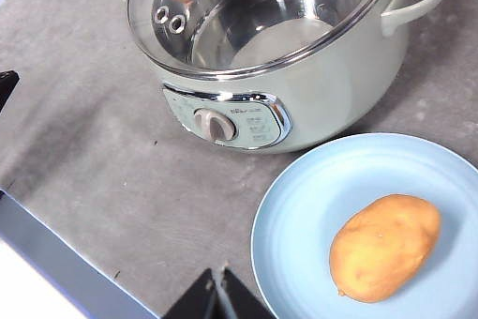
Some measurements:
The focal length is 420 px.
A ruler laid along the potato at pixel (385, 246) would read about 0.094 m.
The vector from the steamer at pixel (351, 86) to the lid at pixel (192, 16) has a length of 0.200 m.
The distance of the potato at pixel (385, 246) from the plate at pixel (304, 218) is about 0.099 m.
In camera coordinates, the potato at pixel (385, 246) has a depth of 0.303 m.
